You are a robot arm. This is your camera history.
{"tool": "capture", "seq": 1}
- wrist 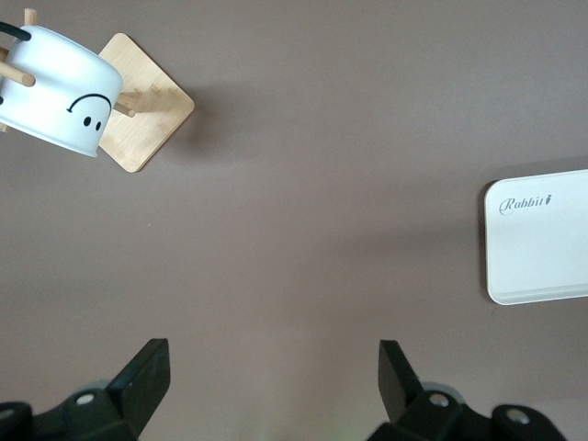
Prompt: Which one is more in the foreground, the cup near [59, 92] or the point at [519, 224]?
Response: The cup near [59, 92].

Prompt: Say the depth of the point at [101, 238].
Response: ~0.618 metres.

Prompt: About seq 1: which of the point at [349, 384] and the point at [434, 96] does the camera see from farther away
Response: The point at [349, 384].

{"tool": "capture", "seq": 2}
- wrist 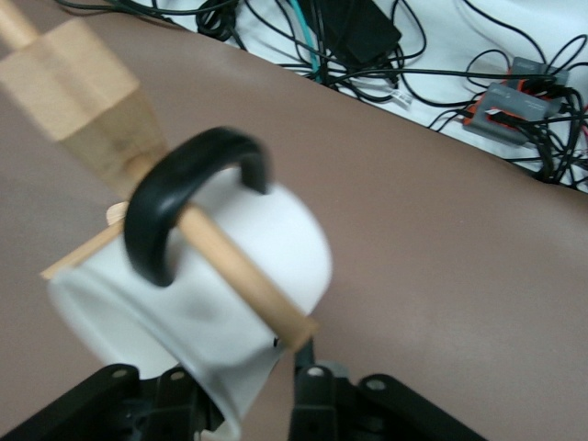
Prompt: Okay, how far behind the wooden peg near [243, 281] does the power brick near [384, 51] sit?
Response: ~0.403 metres.

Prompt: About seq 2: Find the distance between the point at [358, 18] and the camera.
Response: ~0.504 metres.

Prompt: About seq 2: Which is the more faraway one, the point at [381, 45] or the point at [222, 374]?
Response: The point at [381, 45].

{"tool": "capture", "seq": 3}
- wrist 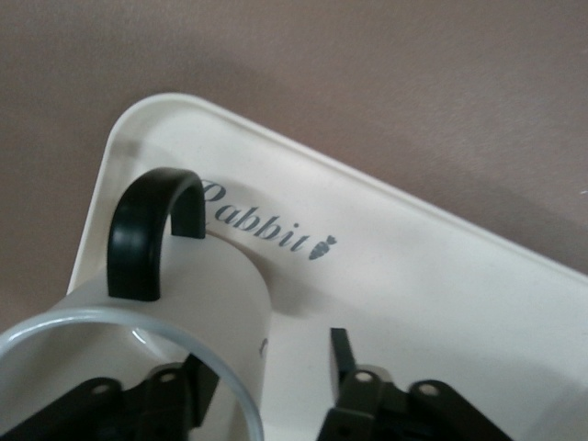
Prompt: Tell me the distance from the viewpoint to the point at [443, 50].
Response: ~0.156 metres.

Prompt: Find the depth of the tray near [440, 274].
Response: ~0.186 metres.

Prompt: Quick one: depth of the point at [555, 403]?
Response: ~0.210 metres.

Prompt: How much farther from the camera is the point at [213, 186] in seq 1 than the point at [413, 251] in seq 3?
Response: 0.419 metres.

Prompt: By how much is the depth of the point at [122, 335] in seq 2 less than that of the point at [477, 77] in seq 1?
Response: 0.381 metres.

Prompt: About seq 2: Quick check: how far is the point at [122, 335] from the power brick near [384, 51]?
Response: ~0.492 metres.

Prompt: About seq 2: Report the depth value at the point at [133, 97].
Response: ~0.095 metres.

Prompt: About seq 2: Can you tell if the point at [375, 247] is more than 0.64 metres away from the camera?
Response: No.

